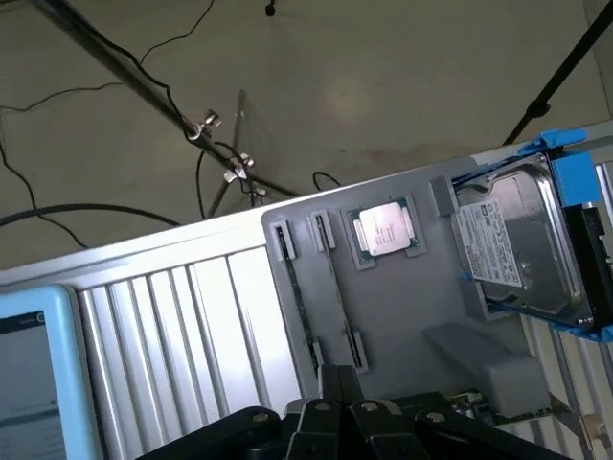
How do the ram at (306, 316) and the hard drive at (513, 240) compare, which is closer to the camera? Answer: The closer one is the hard drive.
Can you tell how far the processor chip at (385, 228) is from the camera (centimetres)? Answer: Its depth is about 33.5 cm.
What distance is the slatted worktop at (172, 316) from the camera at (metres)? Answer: Somewhere near 0.358 m.
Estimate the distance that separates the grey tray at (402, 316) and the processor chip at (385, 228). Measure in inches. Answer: My estimate is 3.3 in.
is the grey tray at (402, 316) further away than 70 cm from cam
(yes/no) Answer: No.
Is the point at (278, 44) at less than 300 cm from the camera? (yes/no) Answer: Yes.
